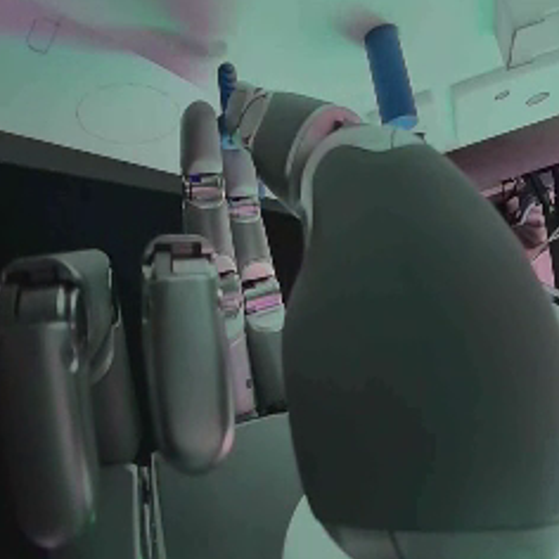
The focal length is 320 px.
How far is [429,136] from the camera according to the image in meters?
0.259

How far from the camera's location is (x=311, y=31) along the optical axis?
13.0 centimetres

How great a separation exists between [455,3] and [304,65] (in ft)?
0.273

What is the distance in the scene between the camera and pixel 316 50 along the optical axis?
14.3 cm

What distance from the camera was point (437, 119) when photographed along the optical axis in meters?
0.230

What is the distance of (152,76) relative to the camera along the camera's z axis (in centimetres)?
14.2

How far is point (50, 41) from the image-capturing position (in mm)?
101

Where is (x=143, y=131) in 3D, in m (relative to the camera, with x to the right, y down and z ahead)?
(-0.090, -0.074, 0.189)

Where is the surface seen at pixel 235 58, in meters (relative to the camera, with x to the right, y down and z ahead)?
(-0.023, -0.086, 0.141)

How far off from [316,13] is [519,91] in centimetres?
18.8

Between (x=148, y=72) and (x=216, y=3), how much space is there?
0.168 ft

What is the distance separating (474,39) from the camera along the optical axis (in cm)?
13.9

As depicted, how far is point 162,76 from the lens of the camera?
14.4 cm

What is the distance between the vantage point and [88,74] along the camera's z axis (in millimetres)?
128

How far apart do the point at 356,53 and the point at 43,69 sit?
0.158 m

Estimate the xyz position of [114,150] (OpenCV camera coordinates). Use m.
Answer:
(-0.117, -0.069, 0.202)

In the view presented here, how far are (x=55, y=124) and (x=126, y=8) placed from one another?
0.092m
